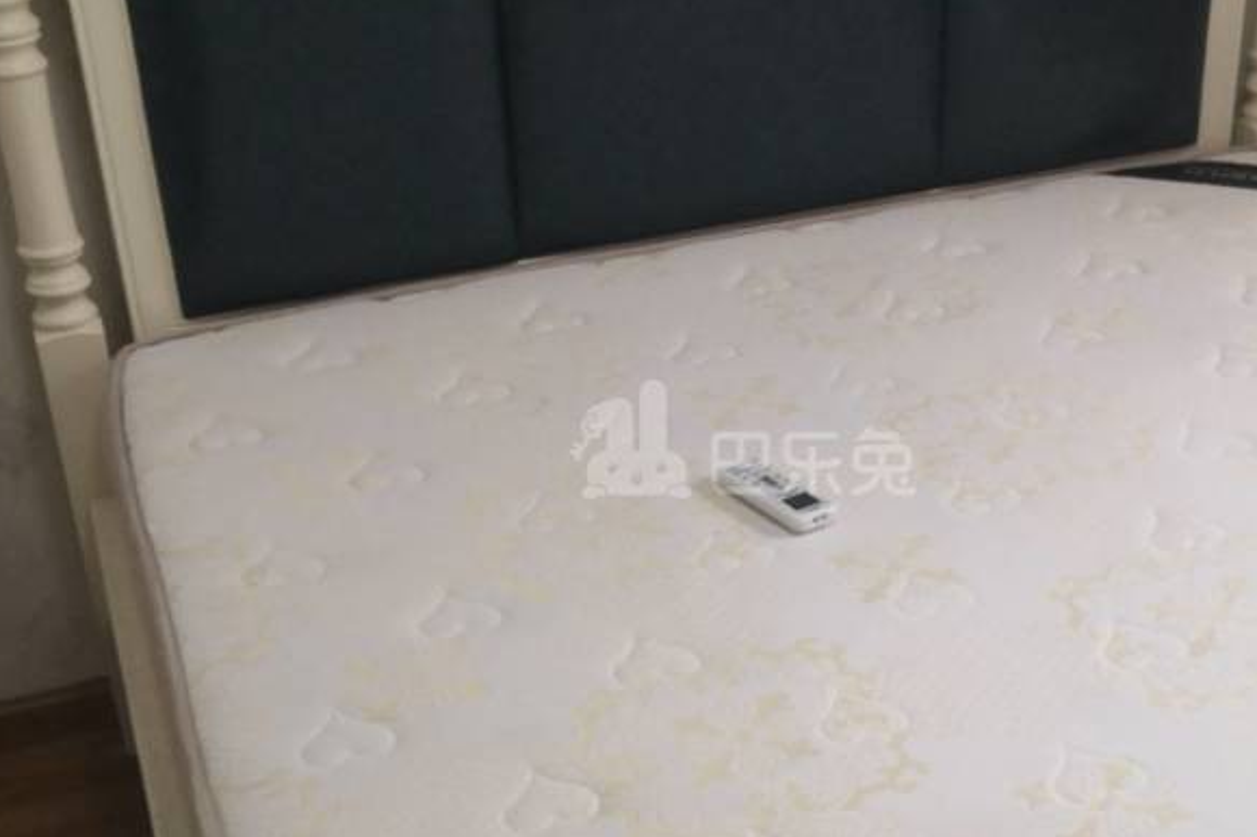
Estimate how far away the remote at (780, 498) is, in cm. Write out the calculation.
Endpoints: (721, 468), (825, 526)
Physical size ≈ 10.6 cm
Apparent size = √((825 − 721)² + (526 − 468)²) = 119 px
Focal length ≈ 1810 px
Depth = focal length × physical size / apparent size = 1810 × 10.6 / 119 = 161.2 cm
